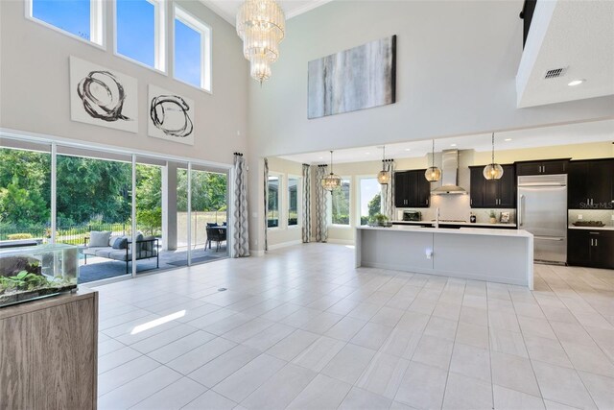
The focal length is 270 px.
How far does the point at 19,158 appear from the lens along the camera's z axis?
13.6 feet

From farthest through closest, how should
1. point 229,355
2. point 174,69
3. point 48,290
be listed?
point 174,69 > point 229,355 > point 48,290

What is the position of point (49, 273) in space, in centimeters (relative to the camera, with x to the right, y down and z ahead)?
(-169, 45, 180)

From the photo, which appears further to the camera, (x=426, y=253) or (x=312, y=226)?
(x=312, y=226)

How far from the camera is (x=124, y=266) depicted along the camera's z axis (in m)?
5.82

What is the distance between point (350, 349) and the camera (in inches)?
111

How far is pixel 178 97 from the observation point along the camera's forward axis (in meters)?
6.26

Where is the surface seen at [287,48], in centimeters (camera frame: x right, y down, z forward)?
(-53, -419, 737)

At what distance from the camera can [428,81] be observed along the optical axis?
5.40 m

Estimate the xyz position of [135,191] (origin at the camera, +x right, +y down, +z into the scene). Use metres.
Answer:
(-3.50, -0.27, 5.62)

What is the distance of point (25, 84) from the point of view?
407 cm

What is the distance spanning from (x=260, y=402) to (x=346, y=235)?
8.69 m

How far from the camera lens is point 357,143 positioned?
244 inches

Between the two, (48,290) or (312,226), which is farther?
(312,226)

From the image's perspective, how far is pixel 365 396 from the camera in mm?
2135

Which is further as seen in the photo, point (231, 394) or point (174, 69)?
point (174, 69)

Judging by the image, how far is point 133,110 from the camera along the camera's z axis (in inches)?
213

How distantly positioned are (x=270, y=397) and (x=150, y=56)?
6676mm

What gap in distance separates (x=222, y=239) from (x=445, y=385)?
647 centimetres

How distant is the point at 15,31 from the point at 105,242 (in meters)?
3.57

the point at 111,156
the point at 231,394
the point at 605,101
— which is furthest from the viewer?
the point at 111,156

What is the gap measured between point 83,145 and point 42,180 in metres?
0.82

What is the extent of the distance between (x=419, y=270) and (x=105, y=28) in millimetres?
7628
